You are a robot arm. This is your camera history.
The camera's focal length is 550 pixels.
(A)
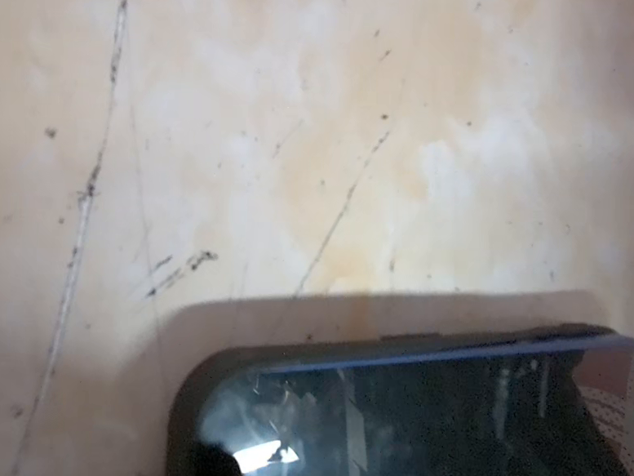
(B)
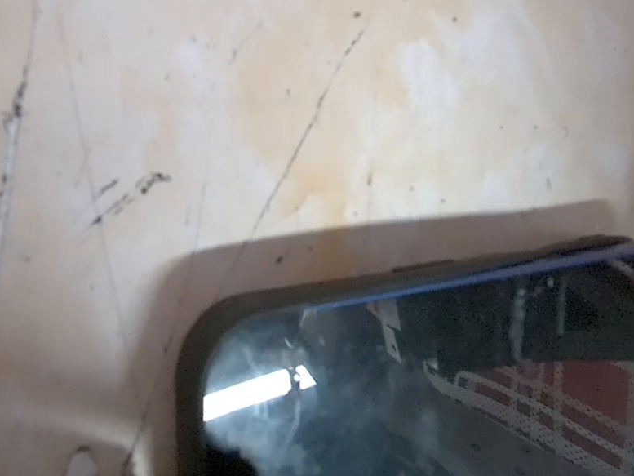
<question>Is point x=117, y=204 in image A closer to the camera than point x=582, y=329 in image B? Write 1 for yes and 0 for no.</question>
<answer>1</answer>
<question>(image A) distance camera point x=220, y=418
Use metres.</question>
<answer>0.094 meters</answer>
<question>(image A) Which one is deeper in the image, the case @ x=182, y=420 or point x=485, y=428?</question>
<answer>Point x=485, y=428</answer>
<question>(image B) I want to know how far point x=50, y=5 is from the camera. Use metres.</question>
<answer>0.080 meters</answer>
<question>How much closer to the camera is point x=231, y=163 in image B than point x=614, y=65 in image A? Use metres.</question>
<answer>0.100 meters</answer>
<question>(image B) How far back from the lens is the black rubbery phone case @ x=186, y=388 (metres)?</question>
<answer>0.093 meters</answer>
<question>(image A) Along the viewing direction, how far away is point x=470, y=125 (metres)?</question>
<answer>0.156 meters</answer>
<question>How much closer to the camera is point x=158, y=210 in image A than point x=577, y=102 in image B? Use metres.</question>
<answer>0.073 meters</answer>
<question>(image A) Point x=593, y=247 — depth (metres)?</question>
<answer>0.194 meters</answer>
